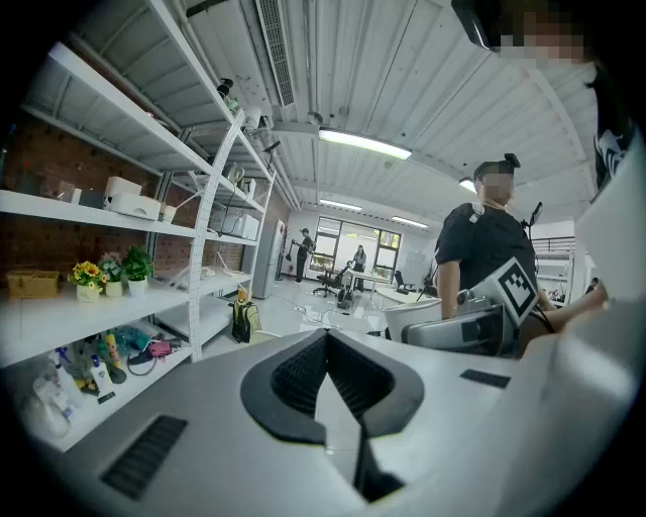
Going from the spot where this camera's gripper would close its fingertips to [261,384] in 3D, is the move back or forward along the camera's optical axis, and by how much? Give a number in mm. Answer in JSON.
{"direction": "back", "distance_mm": 60}

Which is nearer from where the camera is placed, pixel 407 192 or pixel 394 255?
pixel 407 192

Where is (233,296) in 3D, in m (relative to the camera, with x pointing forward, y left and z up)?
(2.414, 1.580, -0.679)

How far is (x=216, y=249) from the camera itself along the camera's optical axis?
185.6cm

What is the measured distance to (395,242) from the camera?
4750mm

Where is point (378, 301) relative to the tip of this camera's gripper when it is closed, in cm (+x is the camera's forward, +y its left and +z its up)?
(409.6, -156.8, -121.7)

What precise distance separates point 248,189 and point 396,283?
5.016 meters

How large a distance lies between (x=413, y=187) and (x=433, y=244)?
293.2 cm

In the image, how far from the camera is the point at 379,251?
15.658ft

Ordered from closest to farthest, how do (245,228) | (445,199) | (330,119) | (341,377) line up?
1. (341,377)
2. (245,228)
3. (330,119)
4. (445,199)

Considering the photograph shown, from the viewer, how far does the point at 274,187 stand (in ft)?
11.662

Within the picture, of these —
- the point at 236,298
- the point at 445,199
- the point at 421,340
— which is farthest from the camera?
the point at 445,199

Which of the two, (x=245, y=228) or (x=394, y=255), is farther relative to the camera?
(x=394, y=255)

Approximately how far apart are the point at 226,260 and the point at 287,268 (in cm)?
274.0

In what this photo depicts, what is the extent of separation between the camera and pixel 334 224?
4753mm

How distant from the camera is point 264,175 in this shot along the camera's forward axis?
1670mm

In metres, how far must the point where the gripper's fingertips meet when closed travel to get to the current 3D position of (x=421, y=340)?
0.083

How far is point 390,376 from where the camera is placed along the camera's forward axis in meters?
0.052

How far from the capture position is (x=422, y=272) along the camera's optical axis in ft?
16.121

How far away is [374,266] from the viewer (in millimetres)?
4796

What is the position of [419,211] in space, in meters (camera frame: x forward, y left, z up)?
(3.857, -2.735, 1.326)

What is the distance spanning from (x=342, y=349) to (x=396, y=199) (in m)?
4.474

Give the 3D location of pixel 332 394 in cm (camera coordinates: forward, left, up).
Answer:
(102.6, -7.4, -114.6)

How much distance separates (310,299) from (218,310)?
6.772 feet

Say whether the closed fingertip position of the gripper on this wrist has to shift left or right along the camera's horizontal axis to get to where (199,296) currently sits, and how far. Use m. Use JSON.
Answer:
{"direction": "left", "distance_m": 0.904}

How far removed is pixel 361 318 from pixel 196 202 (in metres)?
3.053

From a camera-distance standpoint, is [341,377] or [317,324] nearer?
[341,377]
